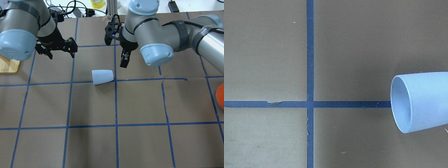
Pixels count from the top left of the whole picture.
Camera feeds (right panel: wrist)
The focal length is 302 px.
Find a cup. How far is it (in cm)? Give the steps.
Location: (437, 101)
Opposite edges: (435, 72), (440, 125)
Apparent size = sqrt((440 - 435)^2 + (125 - 72)^2) = 53 px
Physical size: about 7.0 cm
Distance from the camera = focal length * physical size / apparent size = 302 * 7.0 / 53 = 39.9 cm
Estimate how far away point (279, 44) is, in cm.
43.3
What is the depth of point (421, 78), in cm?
39.1
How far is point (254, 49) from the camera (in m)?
0.434
